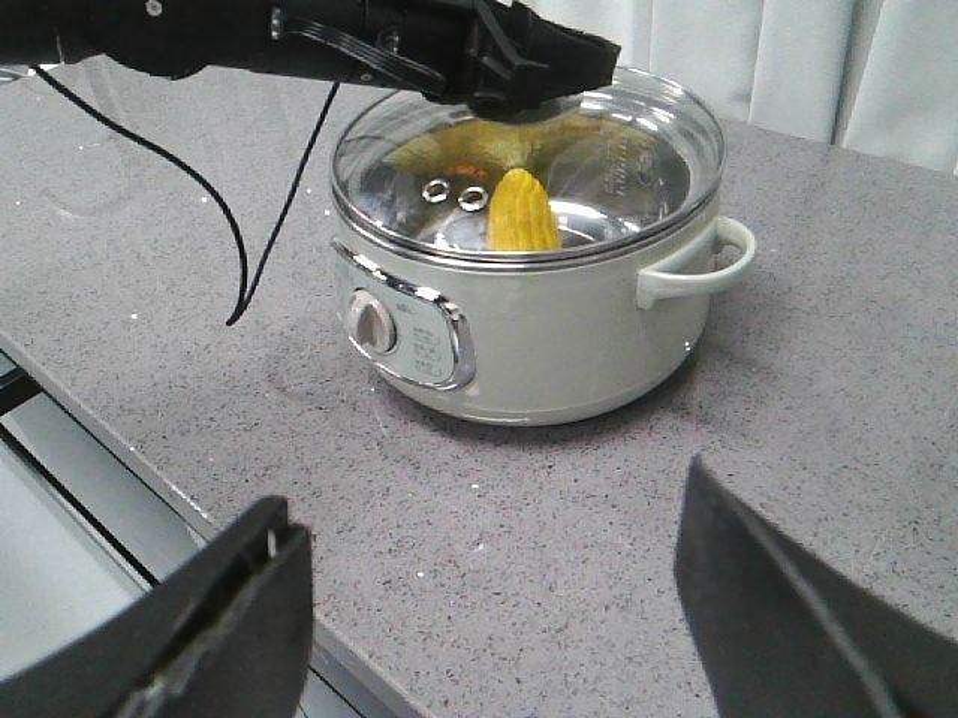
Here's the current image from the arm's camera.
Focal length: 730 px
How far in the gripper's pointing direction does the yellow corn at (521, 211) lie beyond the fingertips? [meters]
Approx. 0.392 m.
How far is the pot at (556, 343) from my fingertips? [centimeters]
Around 28.2 cm to the pot at (556, 343).
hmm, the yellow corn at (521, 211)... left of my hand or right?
I'm going with right.
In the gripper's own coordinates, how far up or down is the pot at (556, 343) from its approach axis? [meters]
Shift 0.068 m down.
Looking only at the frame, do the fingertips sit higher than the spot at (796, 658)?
Yes.
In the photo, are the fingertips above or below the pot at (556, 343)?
The fingertips appear below the pot at (556, 343) in the photo.
